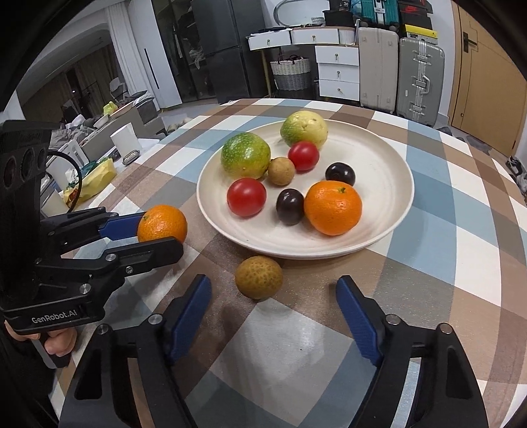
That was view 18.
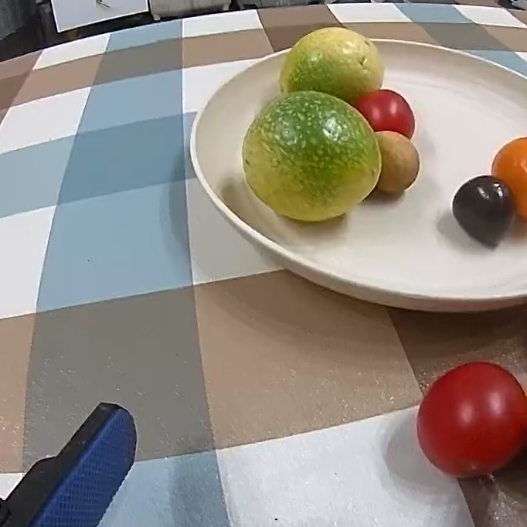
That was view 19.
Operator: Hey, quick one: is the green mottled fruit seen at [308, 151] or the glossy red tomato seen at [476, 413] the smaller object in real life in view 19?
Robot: glossy red tomato
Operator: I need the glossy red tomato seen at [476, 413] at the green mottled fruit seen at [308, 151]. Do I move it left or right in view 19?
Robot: left
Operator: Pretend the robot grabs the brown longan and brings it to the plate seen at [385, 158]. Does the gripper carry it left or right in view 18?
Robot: right
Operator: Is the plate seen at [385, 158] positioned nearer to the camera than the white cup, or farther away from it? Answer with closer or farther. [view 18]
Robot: closer
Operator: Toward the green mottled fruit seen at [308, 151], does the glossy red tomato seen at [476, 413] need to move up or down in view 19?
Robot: up
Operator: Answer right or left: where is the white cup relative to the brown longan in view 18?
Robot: left
